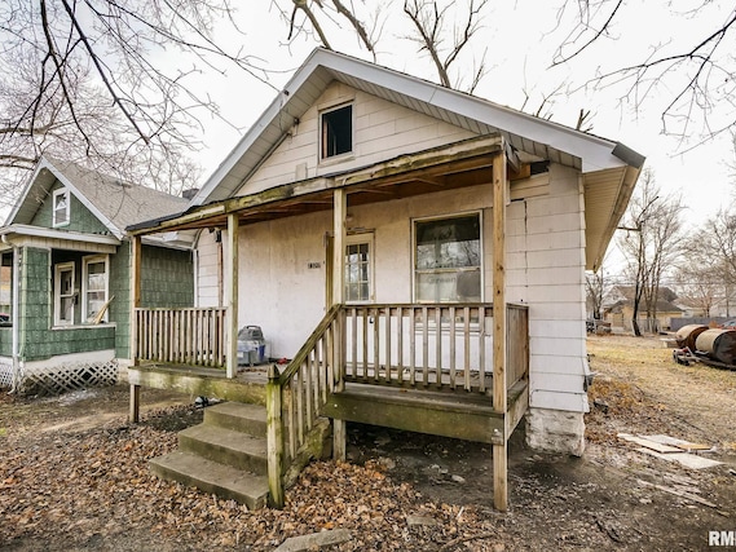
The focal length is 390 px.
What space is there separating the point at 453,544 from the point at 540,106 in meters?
14.8

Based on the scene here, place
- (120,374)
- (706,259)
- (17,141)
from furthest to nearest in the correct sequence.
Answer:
(706,259)
(120,374)
(17,141)

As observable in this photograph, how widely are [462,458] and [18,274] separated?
10.1 m

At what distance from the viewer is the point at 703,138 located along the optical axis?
12.0 ft

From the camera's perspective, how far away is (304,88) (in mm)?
6614

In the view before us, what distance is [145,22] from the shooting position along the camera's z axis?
121 inches

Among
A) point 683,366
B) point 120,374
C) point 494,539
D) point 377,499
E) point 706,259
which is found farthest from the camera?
point 706,259

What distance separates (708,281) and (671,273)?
2633 mm

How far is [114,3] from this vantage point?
9.88 feet

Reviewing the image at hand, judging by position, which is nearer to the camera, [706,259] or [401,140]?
[401,140]

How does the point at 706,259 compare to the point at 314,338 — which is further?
the point at 706,259

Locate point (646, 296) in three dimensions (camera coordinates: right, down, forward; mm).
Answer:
(20254, 1505, 28836)

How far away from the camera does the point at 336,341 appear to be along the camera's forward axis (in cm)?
446

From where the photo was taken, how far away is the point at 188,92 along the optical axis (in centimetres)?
336

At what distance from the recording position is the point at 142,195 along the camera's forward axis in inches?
501

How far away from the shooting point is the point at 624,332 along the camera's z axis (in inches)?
1126

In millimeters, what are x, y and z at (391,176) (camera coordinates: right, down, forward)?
(251, -1099, 4271)

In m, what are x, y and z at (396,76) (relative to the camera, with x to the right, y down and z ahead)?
(0.40, -2.89, 5.61)

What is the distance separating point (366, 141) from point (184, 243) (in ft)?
15.9

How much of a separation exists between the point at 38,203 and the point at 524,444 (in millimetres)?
15214

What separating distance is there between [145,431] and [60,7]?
5.58 metres

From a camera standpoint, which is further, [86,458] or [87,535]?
[86,458]

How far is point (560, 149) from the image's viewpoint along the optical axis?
15.0 ft
